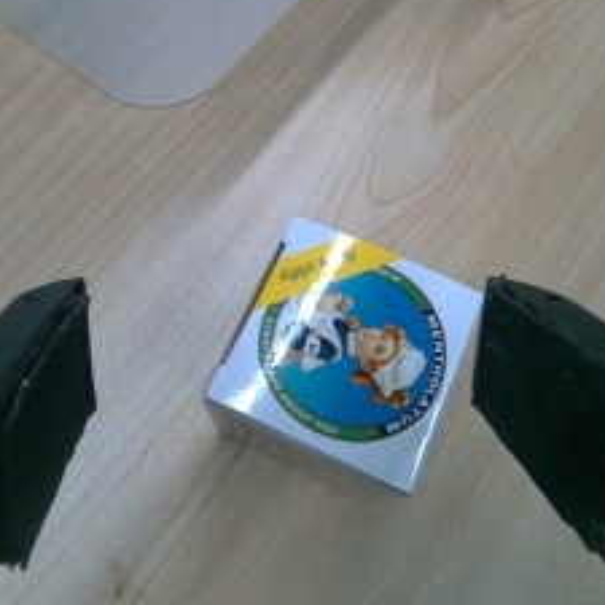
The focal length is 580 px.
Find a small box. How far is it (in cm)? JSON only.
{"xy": [334, 375], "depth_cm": 12.2}
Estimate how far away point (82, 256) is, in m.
0.192
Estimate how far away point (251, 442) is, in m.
0.159
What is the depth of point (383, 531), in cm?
16.2
